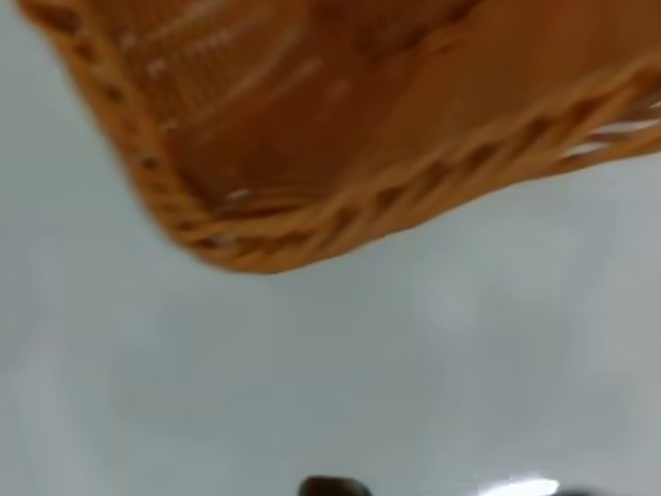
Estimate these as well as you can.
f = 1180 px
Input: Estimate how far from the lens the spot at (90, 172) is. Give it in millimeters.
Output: 413
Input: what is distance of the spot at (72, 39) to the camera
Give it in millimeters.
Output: 293
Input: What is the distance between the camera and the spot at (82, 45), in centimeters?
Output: 29.4
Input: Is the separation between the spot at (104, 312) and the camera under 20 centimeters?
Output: No.
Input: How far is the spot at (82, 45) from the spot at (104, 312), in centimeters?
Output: 15.4
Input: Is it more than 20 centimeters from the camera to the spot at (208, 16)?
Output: Yes.
